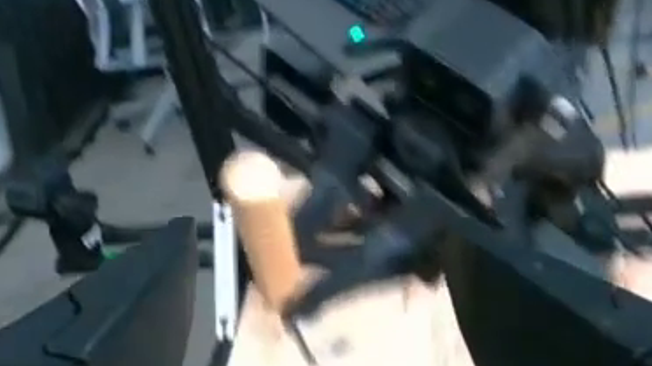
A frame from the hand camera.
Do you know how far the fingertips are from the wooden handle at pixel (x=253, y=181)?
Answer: 5.5 cm from the fingertips.
